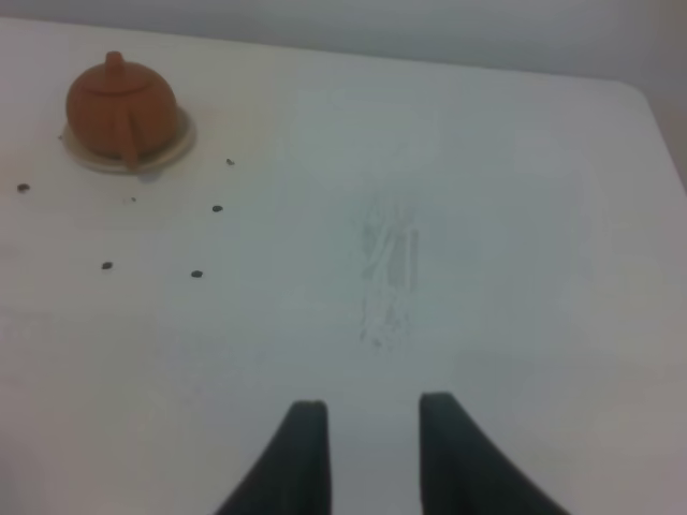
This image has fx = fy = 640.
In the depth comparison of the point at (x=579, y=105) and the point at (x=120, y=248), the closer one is the point at (x=120, y=248).
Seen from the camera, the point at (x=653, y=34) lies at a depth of 27.0 in.
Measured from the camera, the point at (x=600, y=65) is 28.3 in away.
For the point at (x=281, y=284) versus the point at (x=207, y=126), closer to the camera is the point at (x=281, y=284).
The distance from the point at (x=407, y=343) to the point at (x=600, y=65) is 18.2 in.
